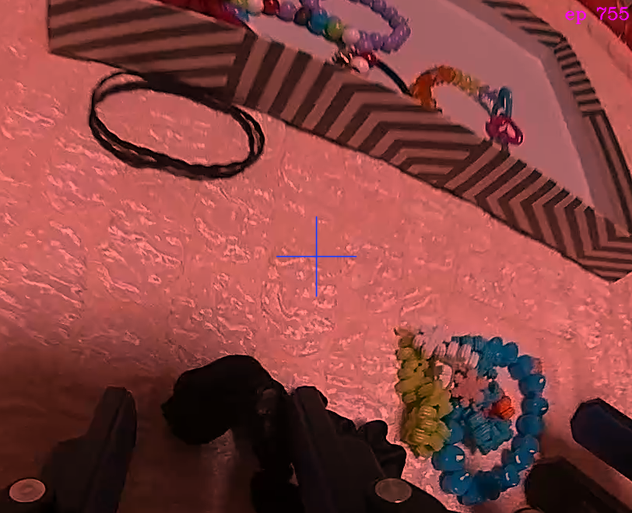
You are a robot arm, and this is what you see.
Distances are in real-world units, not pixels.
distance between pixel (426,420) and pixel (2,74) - 20.1 centimetres
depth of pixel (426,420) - 14.8 centimetres
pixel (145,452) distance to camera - 11.4 centimetres
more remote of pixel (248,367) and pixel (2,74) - Pixel (2,74)
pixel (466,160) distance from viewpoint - 19.5 centimetres
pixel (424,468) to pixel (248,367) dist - 7.6 centimetres
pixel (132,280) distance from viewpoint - 13.5 centimetres
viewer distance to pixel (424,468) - 14.9 centimetres
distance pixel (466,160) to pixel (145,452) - 16.5 centimetres
